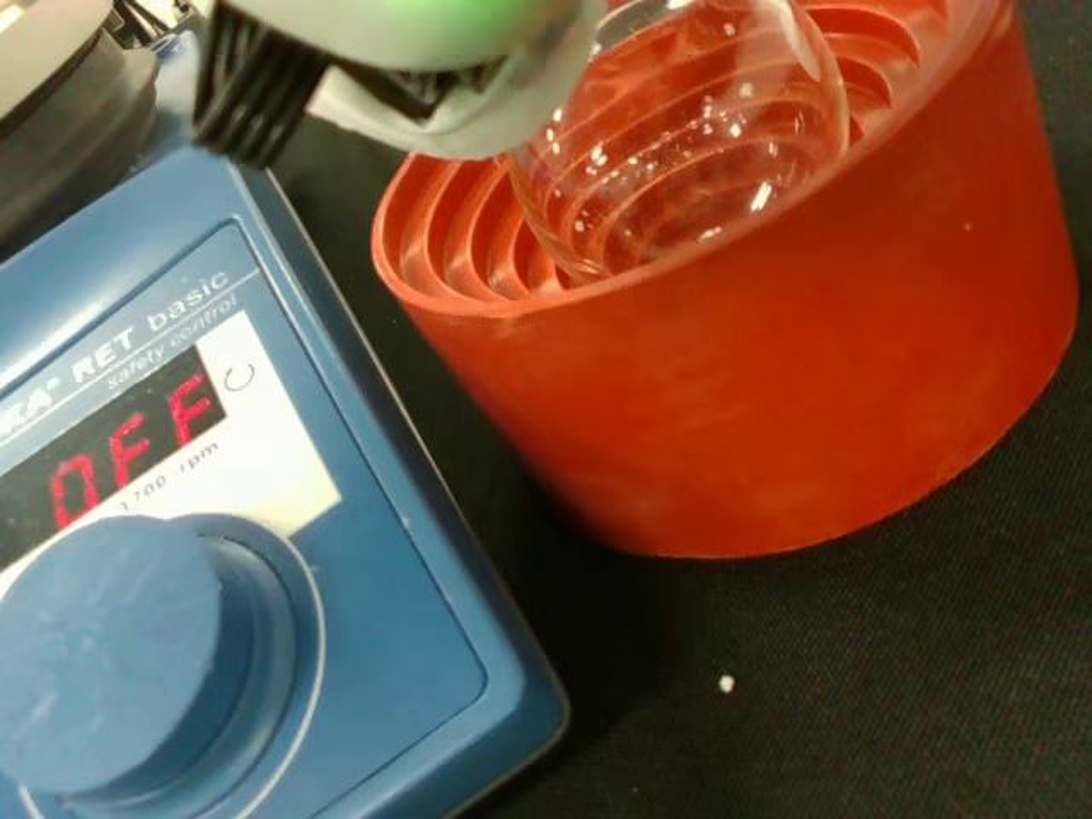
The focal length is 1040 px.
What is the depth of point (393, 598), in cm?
12.0
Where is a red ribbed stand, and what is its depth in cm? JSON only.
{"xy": [763, 391], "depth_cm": 12.3}
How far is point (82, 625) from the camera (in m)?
0.114
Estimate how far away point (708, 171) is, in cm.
14.5
